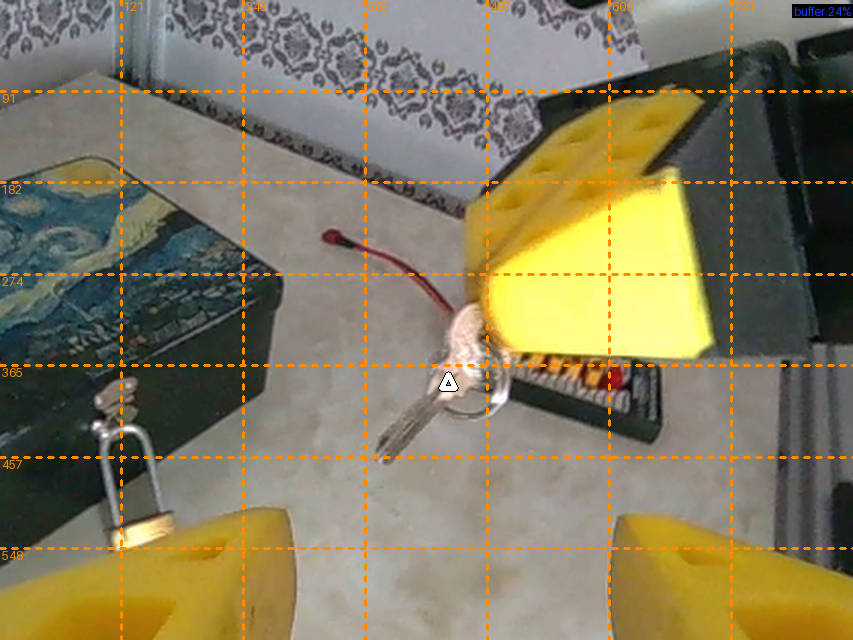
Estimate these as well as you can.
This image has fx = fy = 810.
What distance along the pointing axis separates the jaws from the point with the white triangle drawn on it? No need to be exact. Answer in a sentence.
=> The approach depth from the fingertips to the point with the white triangle drawn on it is about 5 centimeters.
